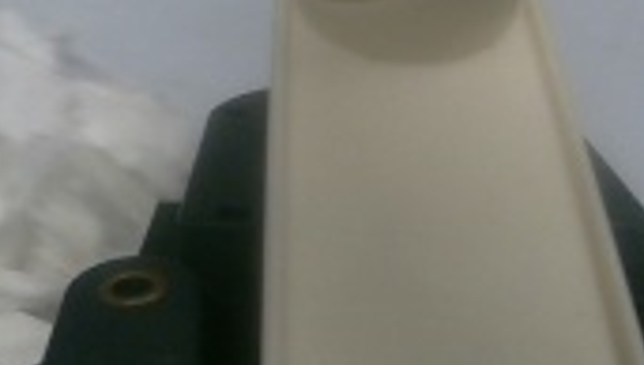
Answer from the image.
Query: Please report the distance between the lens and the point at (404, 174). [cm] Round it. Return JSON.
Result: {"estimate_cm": 8}
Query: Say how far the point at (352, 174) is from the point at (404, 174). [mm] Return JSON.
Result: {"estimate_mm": 5}
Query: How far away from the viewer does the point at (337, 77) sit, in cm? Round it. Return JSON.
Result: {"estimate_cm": 9}
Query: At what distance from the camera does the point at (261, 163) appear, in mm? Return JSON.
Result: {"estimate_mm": 93}
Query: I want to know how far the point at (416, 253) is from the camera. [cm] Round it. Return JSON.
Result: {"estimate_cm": 8}
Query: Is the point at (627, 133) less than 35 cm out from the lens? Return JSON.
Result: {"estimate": true}
